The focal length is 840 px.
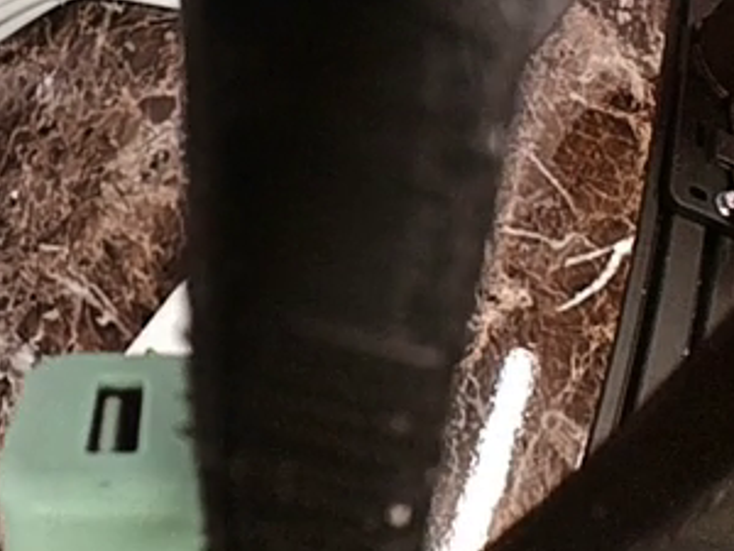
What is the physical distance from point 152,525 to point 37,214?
0.316 meters

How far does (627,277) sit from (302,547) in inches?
15.07

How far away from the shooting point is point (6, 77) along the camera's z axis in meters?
0.369

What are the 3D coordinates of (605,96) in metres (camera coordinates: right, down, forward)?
(0.129, -0.091, 0.431)

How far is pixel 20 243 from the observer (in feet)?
1.143

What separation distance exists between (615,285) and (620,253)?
0.055 feet

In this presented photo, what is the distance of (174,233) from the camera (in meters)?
0.365

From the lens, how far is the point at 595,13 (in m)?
0.447

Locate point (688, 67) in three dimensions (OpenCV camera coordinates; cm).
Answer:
(18.2, -10.8, 43.7)

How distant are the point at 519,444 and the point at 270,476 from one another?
1.124ft

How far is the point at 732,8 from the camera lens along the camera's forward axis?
1.298ft

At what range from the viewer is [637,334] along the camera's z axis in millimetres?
394

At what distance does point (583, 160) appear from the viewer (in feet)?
1.363

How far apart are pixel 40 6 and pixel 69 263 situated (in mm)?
128

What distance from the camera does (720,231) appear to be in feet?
1.364

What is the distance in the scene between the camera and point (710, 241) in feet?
1.374

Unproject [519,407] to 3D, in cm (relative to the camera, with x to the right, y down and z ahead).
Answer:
(6.9, 5.9, 37.2)
